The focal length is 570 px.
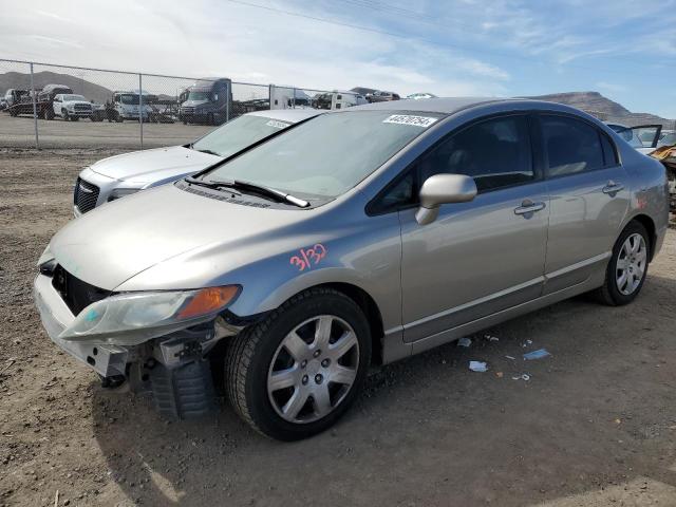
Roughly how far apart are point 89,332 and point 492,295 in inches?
92.4

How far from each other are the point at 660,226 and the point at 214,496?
431 centimetres

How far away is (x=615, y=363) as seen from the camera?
12.6 feet

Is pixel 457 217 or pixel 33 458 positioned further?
pixel 457 217

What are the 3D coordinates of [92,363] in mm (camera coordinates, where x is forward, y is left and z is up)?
(2525, 1090, -490)

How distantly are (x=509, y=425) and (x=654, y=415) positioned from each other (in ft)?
2.83

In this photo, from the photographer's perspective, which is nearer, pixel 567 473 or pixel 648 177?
pixel 567 473

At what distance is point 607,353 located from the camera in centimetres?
400

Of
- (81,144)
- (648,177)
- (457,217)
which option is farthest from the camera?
(81,144)

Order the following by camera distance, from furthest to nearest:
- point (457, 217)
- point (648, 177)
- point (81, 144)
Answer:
point (81, 144), point (648, 177), point (457, 217)

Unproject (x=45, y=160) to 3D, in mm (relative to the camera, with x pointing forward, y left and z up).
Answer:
(13562, 6962, 2229)

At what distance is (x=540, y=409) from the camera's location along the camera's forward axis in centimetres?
322

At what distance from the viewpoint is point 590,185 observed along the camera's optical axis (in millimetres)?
4141

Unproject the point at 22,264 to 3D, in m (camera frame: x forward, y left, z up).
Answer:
(5.36, 2.97, -0.10)

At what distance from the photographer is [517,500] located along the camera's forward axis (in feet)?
8.13

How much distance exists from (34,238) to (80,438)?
13.7ft

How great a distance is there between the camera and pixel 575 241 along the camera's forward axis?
407 centimetres

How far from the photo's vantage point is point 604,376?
3.65 meters

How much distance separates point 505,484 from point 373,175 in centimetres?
164

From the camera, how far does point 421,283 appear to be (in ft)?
10.3

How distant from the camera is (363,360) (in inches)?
118

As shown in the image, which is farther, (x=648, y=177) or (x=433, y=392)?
(x=648, y=177)

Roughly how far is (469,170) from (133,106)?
2296cm
